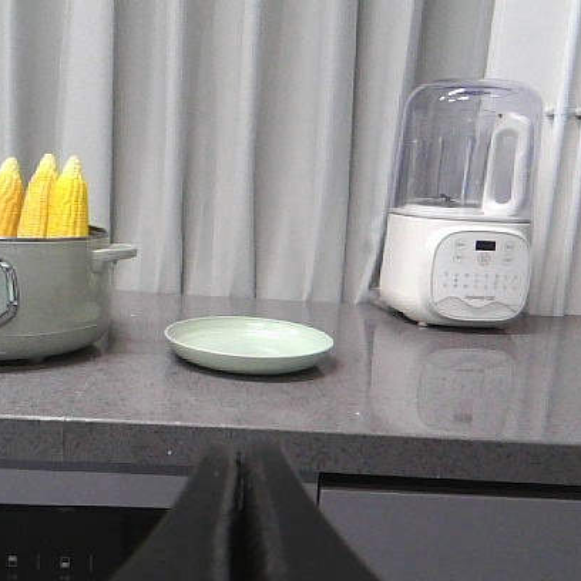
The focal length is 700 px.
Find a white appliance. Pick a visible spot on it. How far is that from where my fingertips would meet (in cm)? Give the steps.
Where the fingertips would meet: pixel (245, 495), depth ≈ 12.0 cm
White appliance: pixel (454, 262), depth ≈ 101.2 cm
Ahead = object depth - fingertip depth = 101.2 - 12.0 = 89.2 cm
Right of the fingertips ≈ 29.9 cm
Down from the fingertips ≈ -11.1 cm
Distance = √(ahead² + right² + down²) = √(89.2² + 29.9² + (-11.1)²) = 94.7 cm
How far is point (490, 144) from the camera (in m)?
1.08
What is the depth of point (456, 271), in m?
1.01
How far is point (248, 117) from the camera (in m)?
1.18
